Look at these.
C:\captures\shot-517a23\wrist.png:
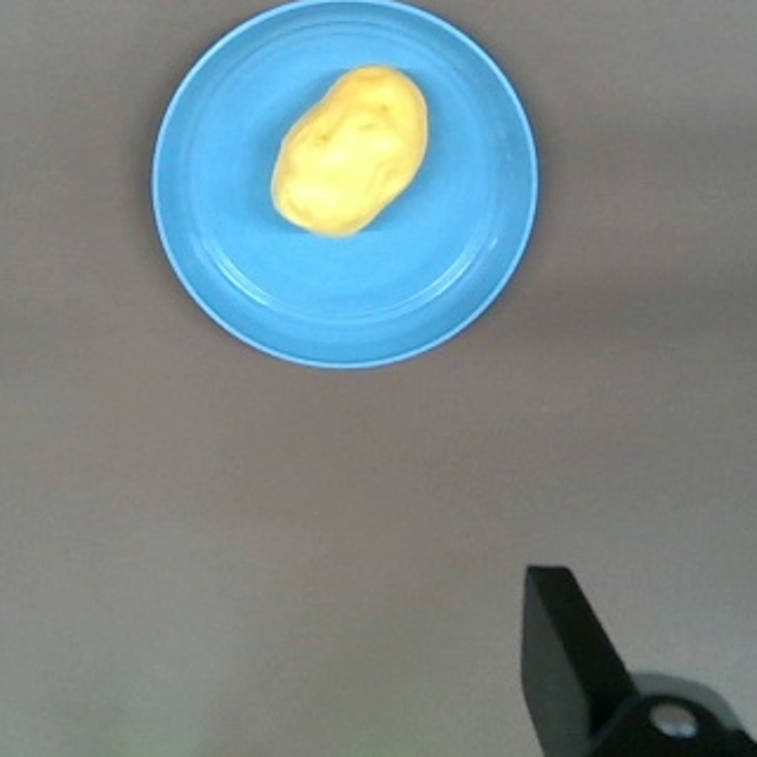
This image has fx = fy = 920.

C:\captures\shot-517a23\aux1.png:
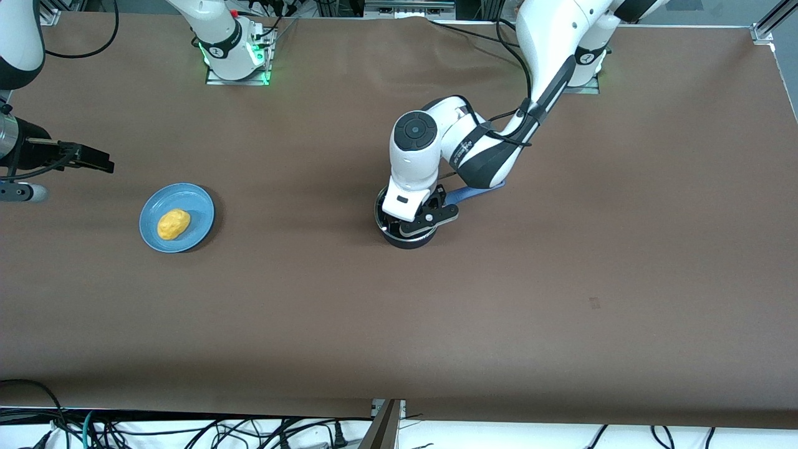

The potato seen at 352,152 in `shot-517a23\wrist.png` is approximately 5.9 cm in width.
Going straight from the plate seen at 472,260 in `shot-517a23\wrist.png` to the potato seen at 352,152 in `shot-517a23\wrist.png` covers 10.5 cm.
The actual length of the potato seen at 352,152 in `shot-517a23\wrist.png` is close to 9.1 cm.
